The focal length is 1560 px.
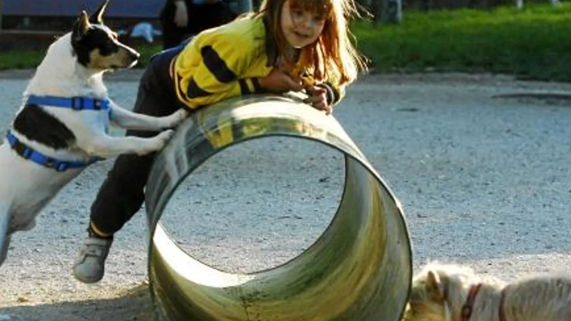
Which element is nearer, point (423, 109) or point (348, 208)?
point (348, 208)

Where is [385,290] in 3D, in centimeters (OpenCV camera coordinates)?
(39, 51, 609)

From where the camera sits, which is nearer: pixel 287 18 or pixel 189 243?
pixel 287 18

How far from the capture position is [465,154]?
1358 cm

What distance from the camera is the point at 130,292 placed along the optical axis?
7.88m

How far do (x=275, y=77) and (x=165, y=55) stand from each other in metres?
1.05

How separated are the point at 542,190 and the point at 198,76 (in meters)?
5.25

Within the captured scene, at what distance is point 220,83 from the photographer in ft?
22.1

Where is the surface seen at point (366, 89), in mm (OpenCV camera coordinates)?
(1047, -920, 20228)

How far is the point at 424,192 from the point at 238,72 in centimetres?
482

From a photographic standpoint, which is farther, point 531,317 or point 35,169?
point 35,169

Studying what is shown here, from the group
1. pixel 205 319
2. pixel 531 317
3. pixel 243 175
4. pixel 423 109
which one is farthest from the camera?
pixel 423 109

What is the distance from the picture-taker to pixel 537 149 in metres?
13.9

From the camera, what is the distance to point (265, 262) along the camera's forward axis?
8743 mm

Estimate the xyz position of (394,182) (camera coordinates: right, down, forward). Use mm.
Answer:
(829, 166, 11852)

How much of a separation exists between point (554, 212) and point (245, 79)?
4.18 metres

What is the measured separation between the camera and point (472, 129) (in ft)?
50.7

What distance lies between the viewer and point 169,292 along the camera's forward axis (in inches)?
263

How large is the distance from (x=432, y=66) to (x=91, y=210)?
16039 millimetres

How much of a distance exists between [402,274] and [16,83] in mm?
15545

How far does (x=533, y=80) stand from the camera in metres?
21.7

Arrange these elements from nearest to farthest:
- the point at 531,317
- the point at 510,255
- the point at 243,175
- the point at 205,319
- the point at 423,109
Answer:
the point at 531,317 < the point at 205,319 < the point at 510,255 < the point at 243,175 < the point at 423,109

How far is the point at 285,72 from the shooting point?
6874 millimetres
